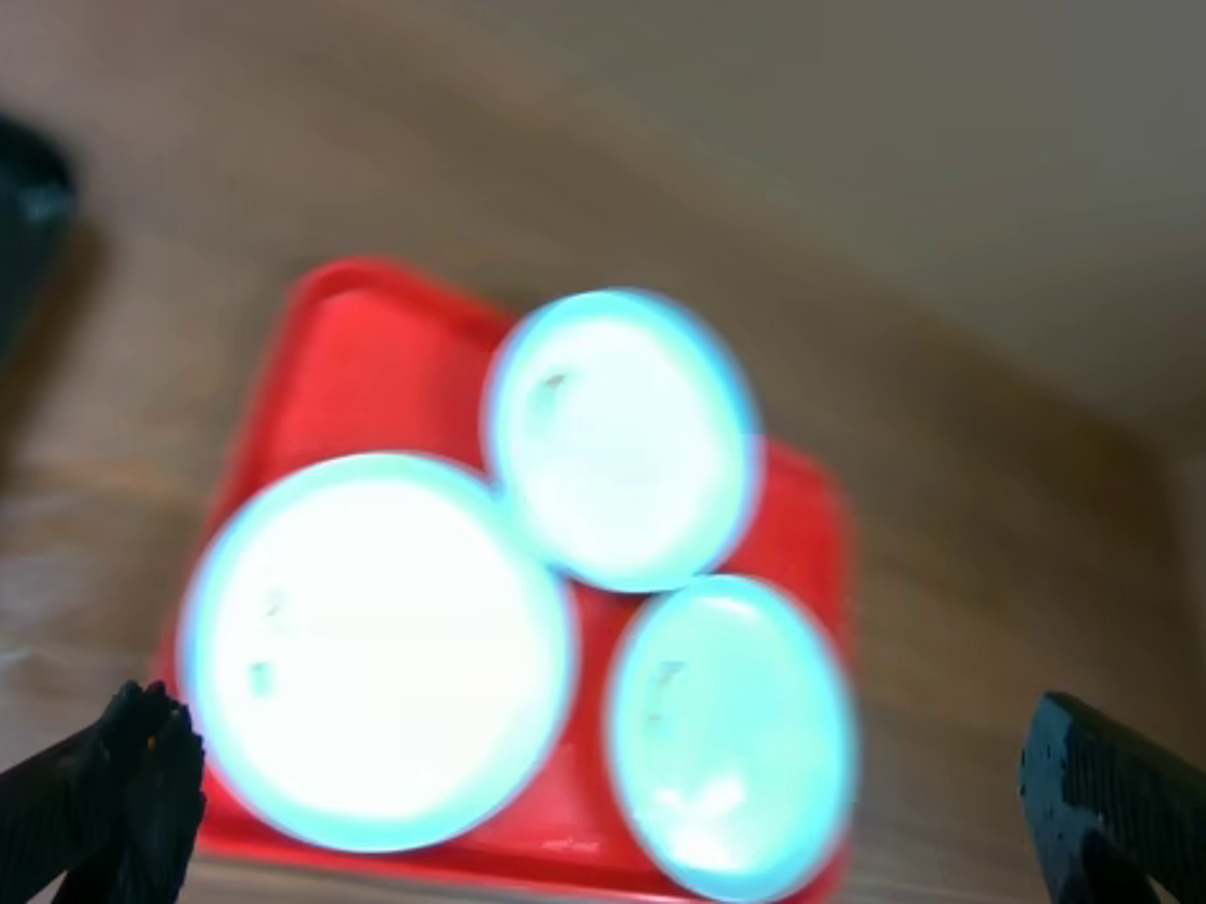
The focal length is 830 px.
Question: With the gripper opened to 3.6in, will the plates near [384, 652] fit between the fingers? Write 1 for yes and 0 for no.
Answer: 0

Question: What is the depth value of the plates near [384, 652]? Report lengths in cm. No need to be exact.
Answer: 40cm

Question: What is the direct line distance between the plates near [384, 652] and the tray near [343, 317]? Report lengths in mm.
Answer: 178mm

